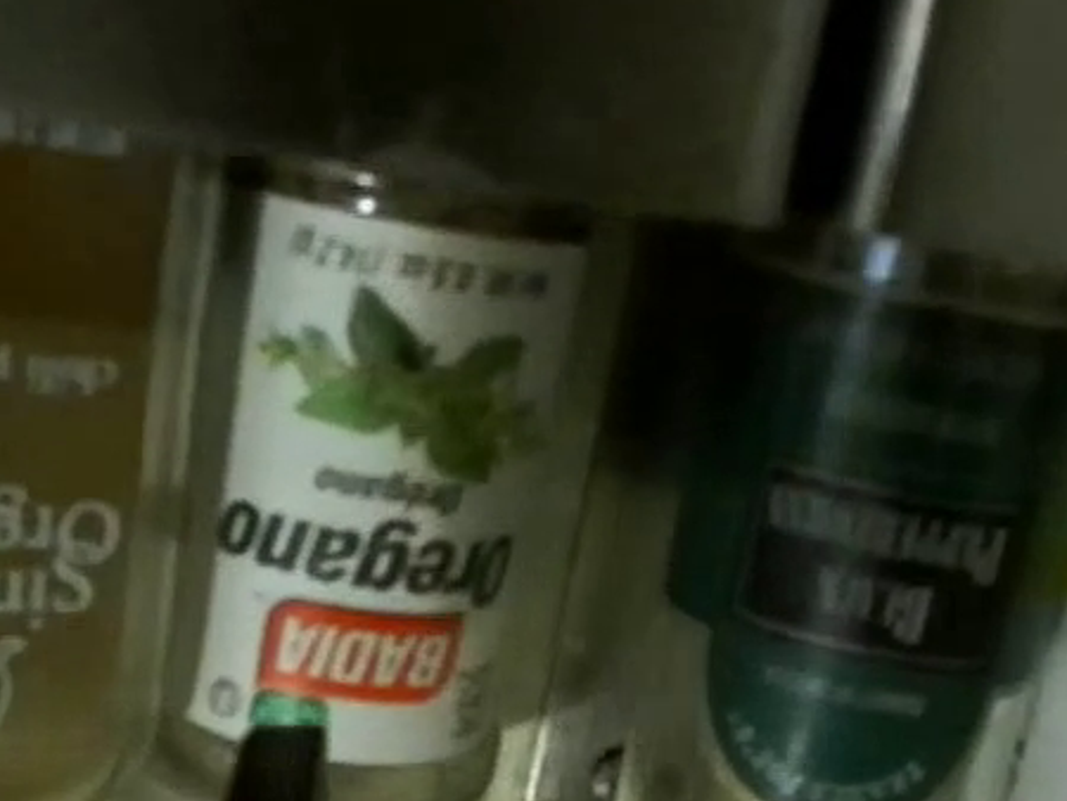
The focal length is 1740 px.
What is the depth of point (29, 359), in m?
0.159
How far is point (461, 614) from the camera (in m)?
0.186
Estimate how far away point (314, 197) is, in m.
0.171
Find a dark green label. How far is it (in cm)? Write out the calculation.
Pixel: (883, 494)
Edges: (680, 517), (1045, 600)
Span in pixels = √((1045 − 680)² + (600 − 517)²) = 374 px
Physical span ≈ 4.0 cm
Depth = focal length × physical span / span in pixels = 1740 × 4.0 / 374 = 18.6 cm
